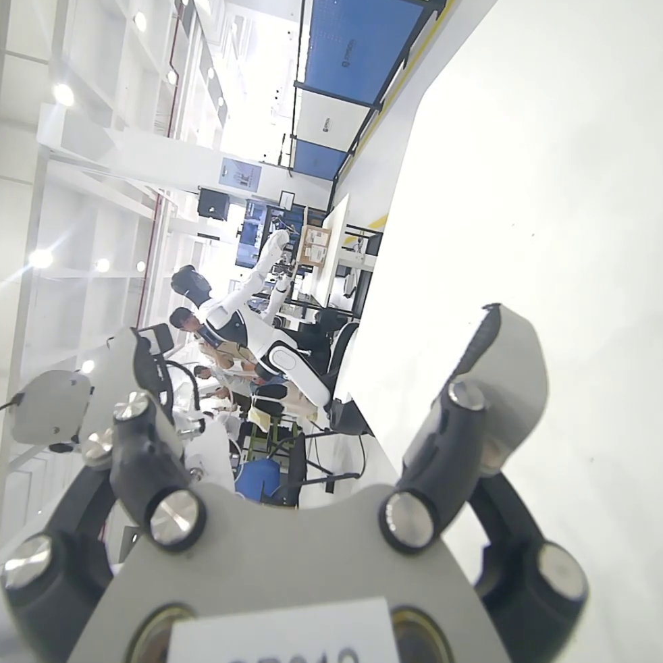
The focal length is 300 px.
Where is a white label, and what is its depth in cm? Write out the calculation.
Pixel: (343, 642)
Edges: (170, 640), (393, 640)
Apparent size = 393 − 170 = 223 px
True size ≈ 3.4 cm
Depth = focal length × true size ÷ apparent size = 300 × 3.4 ÷ 223 = 4.6 cm
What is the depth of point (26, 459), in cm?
370.8
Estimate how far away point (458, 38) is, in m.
2.004
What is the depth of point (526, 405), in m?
0.077
